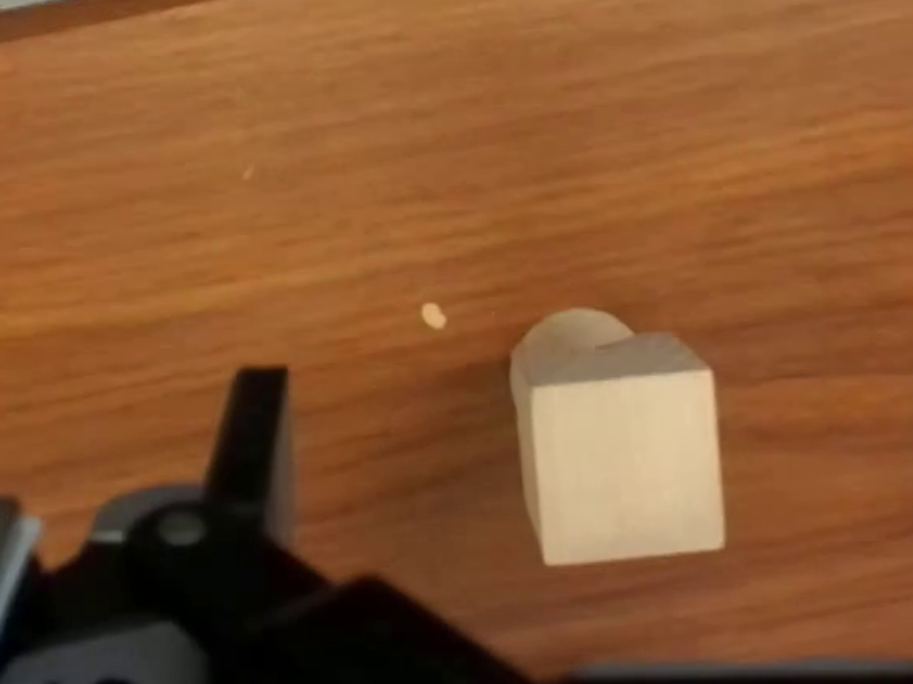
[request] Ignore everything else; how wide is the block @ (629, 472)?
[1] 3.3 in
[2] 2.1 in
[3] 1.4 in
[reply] 3
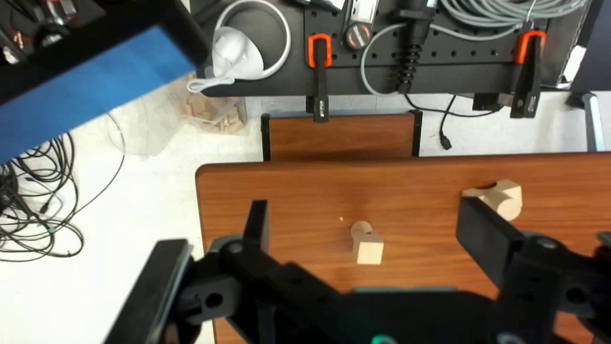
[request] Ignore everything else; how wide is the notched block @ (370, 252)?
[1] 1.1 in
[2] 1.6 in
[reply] 2
